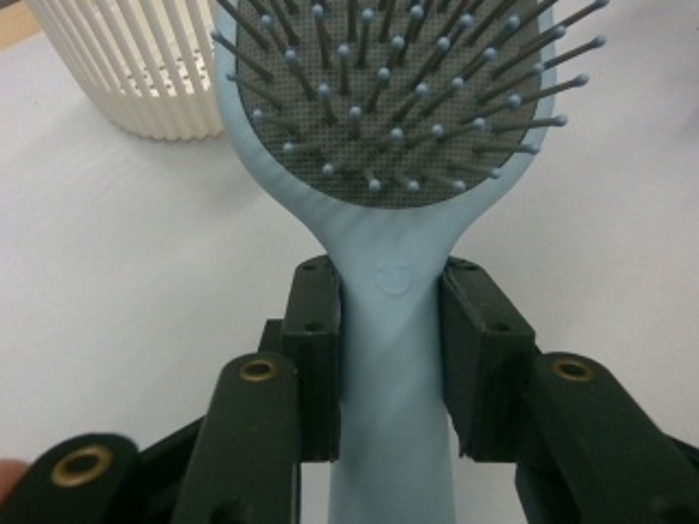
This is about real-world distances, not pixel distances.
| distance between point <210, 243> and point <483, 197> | 15 cm |
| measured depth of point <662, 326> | 18 cm |
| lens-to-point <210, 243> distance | 21 cm |
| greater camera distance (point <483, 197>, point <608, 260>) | point <608, 260> |
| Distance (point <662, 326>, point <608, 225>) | 5 cm |
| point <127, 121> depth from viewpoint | 23 cm |
